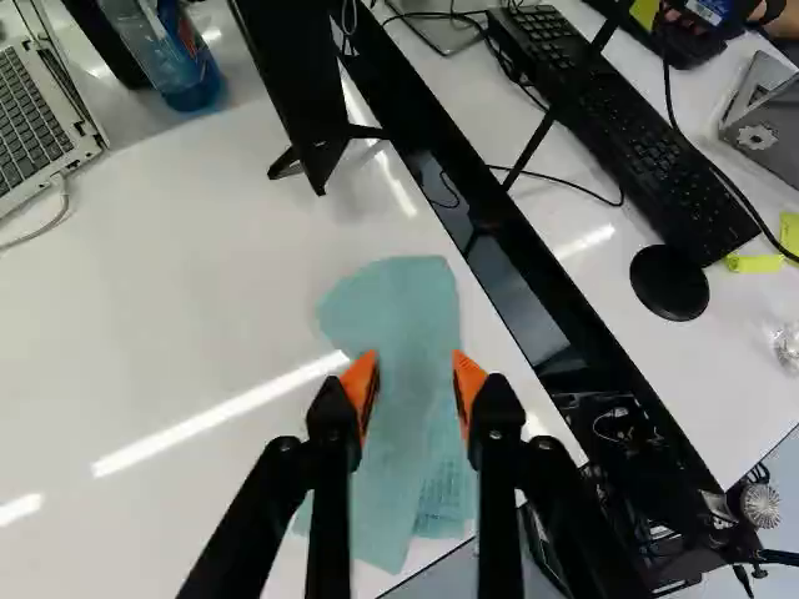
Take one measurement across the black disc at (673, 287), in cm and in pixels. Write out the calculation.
Physical size ~ 8.9 cm
Edges: (633, 260), (704, 308)
Size in the image = sqrt((704 - 633)**2 + (308 - 260)**2) = 86 px
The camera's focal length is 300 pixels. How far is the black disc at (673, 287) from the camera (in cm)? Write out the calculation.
Distance from the camera = focal length * physical size / size in the image = 300 * 8.9 / 86 = 31.0 cm
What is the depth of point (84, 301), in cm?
30.2
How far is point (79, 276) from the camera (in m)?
0.309
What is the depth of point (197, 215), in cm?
33.7
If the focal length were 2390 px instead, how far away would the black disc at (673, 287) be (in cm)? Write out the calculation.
Distance from the camera = focal length * physical size / size in the image = 2390 * 8.9 / 86 = 247.3 cm
